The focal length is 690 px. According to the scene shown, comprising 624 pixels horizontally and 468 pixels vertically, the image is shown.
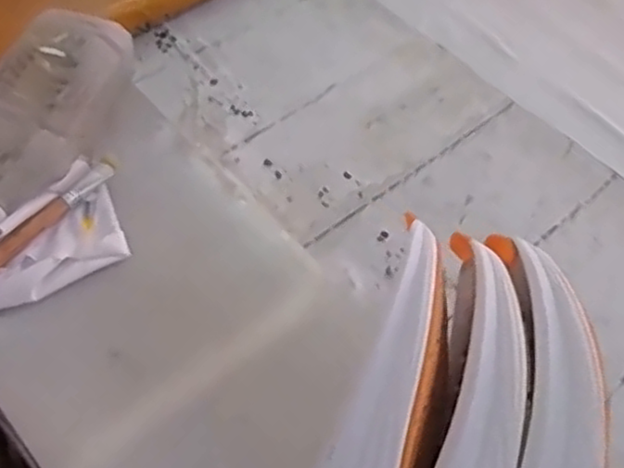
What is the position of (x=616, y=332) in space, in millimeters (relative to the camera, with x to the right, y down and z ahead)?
(259, 84, 605)

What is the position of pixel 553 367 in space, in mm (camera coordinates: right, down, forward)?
(105, 58, 308)

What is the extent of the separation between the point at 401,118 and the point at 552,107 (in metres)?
0.17

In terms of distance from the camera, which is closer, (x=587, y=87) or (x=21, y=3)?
(x=21, y=3)

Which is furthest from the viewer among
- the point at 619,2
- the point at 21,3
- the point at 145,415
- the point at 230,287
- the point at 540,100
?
the point at 619,2

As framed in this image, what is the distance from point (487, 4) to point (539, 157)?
244 millimetres

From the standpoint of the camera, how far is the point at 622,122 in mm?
750

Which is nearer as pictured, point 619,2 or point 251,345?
point 251,345

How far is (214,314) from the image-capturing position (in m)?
0.53

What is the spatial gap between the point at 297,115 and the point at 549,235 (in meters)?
0.27

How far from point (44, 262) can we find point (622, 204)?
532mm

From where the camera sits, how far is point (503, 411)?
0.30 metres

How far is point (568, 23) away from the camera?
837 millimetres

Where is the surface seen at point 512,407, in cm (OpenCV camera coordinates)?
(8.5, 7.4, 30.2)

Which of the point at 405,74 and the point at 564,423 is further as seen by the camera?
the point at 405,74

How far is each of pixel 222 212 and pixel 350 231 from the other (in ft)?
0.40

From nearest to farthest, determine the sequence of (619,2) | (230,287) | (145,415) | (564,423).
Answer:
(564,423), (145,415), (230,287), (619,2)

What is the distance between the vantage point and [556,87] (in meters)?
0.77

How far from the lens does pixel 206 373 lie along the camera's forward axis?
1.636 feet

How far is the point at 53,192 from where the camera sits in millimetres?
541

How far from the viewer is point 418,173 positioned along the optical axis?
2.179 feet

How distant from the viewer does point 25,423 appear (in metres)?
0.46

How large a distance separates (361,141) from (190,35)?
8.76 inches
